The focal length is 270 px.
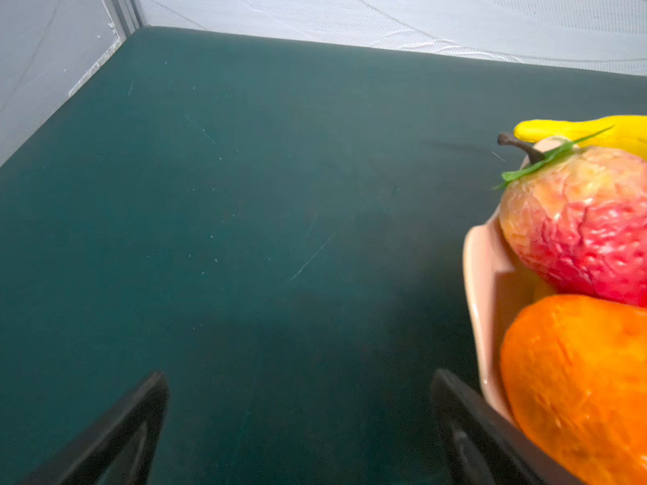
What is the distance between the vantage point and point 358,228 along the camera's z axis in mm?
195

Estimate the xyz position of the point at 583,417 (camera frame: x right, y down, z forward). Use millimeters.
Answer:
(74, 47, 86)

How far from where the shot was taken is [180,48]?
321 mm

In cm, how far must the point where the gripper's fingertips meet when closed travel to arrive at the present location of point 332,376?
5.2

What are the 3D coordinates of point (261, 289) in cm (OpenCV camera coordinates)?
(-3.9, 2.7, 16.4)

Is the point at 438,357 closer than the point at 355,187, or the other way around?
the point at 438,357

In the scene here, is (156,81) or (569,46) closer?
(156,81)

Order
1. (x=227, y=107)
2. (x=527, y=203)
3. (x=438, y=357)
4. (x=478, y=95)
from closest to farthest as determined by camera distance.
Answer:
(x=527, y=203)
(x=438, y=357)
(x=227, y=107)
(x=478, y=95)

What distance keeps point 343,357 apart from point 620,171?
0.134 metres

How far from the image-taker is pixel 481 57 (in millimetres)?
354

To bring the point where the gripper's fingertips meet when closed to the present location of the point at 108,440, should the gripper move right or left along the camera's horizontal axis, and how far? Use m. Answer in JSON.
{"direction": "left", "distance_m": 0.042}

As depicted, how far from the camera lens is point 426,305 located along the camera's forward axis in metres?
0.168

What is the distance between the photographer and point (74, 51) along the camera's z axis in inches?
11.09

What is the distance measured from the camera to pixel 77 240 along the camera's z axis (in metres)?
0.169

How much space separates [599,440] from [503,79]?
362mm

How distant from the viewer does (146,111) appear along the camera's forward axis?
25.1cm

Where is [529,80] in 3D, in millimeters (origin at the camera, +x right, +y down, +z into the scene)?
(238, -177, 335)

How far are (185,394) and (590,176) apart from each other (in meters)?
0.193

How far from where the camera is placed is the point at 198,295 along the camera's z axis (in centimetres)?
15.8

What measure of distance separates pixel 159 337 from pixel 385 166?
0.657 feet

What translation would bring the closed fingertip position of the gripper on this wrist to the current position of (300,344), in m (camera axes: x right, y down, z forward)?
(-0.004, 0.003, 0.055)

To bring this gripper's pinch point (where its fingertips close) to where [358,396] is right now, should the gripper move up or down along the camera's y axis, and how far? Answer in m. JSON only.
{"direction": "down", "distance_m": 0.023}

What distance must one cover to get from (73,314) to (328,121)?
23.8 cm

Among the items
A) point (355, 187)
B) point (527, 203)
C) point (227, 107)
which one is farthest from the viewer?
point (227, 107)

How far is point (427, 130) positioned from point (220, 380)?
257 millimetres

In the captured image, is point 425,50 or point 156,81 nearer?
point 156,81

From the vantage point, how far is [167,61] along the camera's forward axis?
0.301 m
